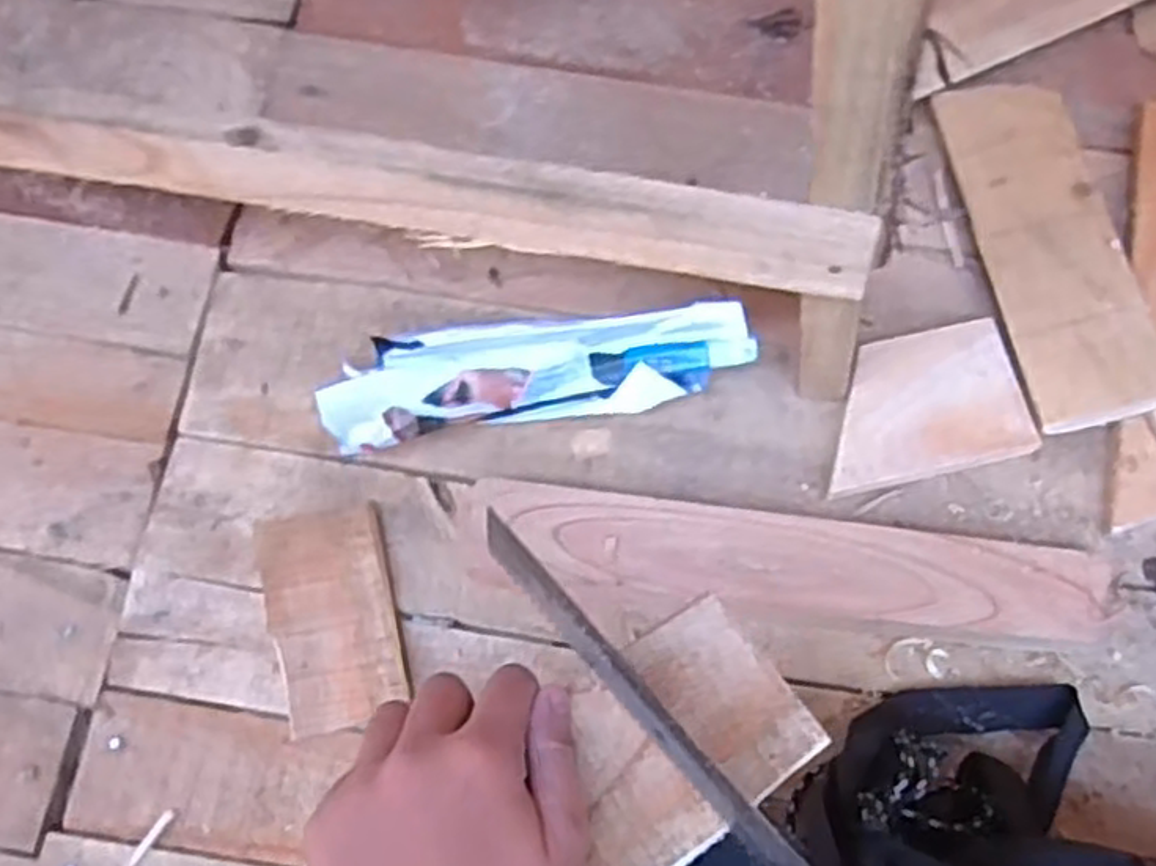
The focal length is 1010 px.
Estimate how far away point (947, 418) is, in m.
0.65
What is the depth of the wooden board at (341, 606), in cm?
62.3
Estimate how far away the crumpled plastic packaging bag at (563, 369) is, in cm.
64.0
